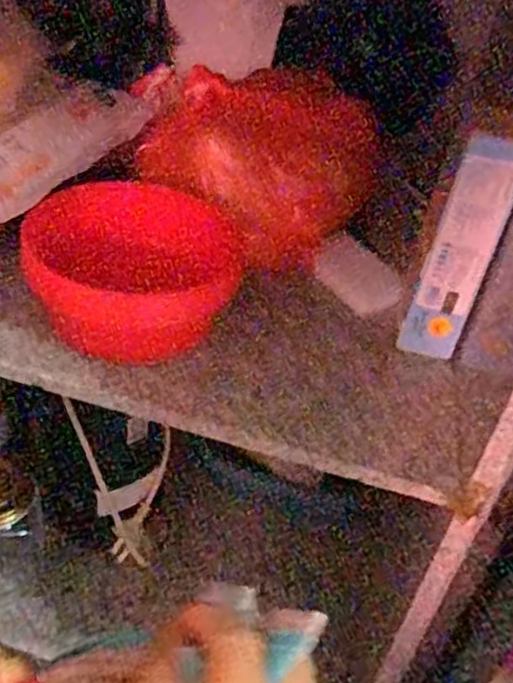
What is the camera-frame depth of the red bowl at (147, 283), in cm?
58.1
